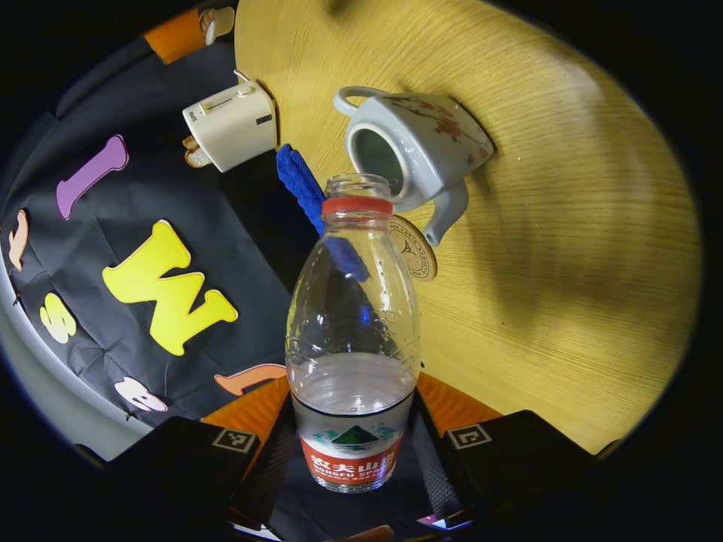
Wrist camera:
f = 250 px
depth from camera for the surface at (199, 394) 554 millimetres.
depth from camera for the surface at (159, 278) 445 millimetres.
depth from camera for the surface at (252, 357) 576 millimetres.
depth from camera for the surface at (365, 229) 84 millimetres.
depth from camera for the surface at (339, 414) 74 millimetres.
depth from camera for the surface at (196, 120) 236 millimetres.
